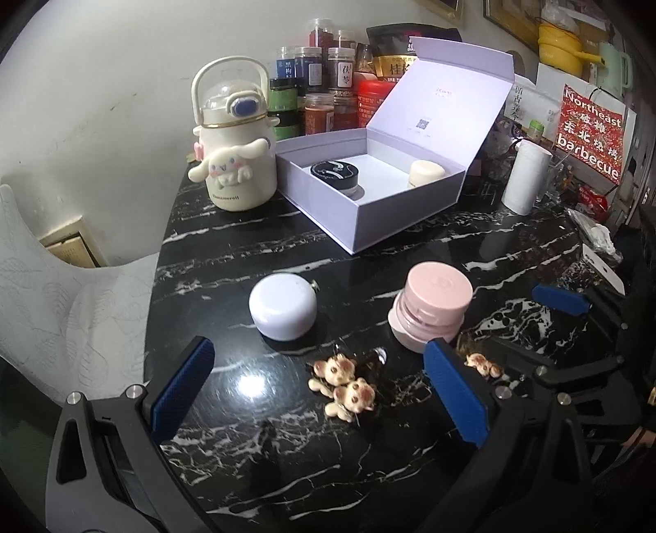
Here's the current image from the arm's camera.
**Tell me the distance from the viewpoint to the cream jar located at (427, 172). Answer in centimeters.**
31.2 centimeters

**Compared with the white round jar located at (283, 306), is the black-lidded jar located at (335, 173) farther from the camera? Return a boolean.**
true

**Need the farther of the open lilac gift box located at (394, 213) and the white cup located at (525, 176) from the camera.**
the white cup

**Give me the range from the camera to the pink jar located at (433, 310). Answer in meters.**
0.149 meters

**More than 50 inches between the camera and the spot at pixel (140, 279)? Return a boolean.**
false

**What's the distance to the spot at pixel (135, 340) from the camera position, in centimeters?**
45.6 centimeters

